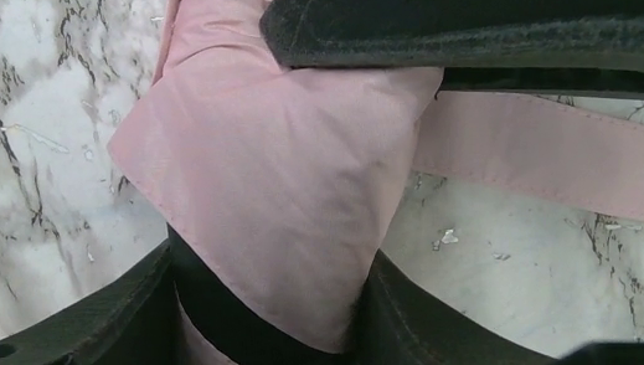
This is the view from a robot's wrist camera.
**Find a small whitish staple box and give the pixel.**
I can't tell, because I don't see any small whitish staple box.

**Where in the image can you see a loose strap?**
609,170

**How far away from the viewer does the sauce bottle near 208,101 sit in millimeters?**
I can't see the sauce bottle here.

